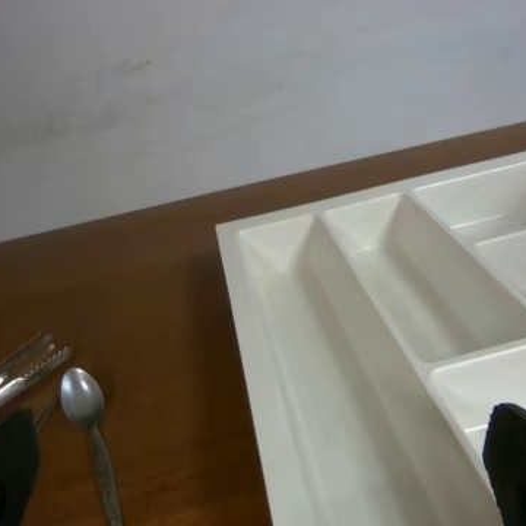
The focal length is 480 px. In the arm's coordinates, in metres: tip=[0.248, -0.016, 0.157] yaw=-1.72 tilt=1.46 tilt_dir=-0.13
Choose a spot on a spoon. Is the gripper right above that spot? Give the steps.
Spoon: pixel (84, 398)
Where the gripper would land: below the image
Gap right in the image: about -0.151 m
Gap up in the image: about 0.160 m
Image right, in the arm's axes = (cos(yaw), sin(yaw)) = (cos(-1.72), sin(-1.72)) = (-0.149, -0.989)
Image up, in the arm's axes = (-sin(yaw), cos(yaw)) = (0.989, -0.149)
Move = gap right * image right + gap up * image up = -0.151 * (-0.149, -0.989) + 0.160 * (0.989, -0.149) = (0.181, 0.125) m
New position = tip + move = (0.248, -0.016) + (0.181, 0.125) = (0.429, 0.109) m
Length of the move = sqrt(0.181^2 + 0.125^2) = 0.220 m
Lined up (within 0.02 m)? 0.220 >= 0.02, so no
